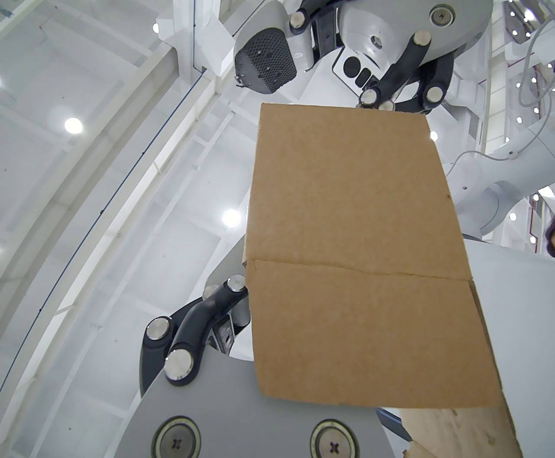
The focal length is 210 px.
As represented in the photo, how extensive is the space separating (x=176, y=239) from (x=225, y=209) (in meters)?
1.03

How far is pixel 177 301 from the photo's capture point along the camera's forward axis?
3808mm

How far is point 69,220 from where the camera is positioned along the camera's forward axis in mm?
3480

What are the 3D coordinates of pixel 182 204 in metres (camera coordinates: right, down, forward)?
(-1.649, -0.369, 3.858)

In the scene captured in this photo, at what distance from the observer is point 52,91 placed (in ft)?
10.71

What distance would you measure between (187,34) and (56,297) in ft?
14.70

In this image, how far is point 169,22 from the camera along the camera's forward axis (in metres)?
2.99

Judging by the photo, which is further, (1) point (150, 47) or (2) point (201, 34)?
(1) point (150, 47)

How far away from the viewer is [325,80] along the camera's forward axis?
3706mm

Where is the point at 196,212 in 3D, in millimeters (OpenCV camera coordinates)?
(-1395, -225, 3893)

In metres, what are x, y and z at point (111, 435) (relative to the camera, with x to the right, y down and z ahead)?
(-3.022, 3.987, 3.575)

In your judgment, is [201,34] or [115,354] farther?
[115,354]

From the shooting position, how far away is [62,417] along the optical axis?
135.76 inches

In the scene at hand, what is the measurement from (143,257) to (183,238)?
766mm

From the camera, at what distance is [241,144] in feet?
13.27

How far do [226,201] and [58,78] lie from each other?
364.5 cm

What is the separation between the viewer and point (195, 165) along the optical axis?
12.746 feet

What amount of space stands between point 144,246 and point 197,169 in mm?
1677

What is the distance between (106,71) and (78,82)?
516mm

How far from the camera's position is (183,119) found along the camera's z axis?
129.00 inches
